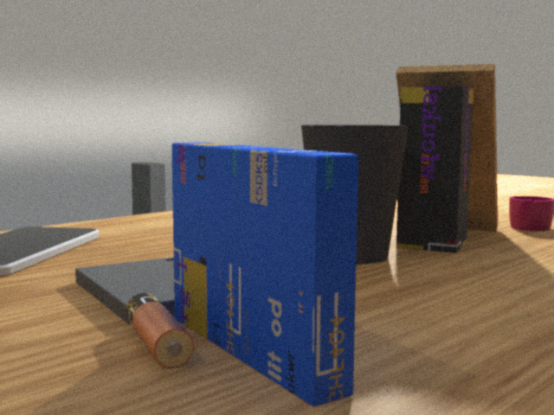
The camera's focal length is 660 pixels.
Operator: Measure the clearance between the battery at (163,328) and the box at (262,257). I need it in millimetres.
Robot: 10
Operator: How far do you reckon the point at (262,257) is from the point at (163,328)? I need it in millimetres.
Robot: 58
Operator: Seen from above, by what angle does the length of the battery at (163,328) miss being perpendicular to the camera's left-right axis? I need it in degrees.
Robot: 24
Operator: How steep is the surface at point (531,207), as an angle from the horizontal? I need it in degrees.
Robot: 88
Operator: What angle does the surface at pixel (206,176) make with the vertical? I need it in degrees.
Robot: 0
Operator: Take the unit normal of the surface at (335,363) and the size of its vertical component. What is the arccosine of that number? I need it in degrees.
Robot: 90
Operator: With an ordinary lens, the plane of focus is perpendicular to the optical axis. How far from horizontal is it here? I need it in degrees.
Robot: 82
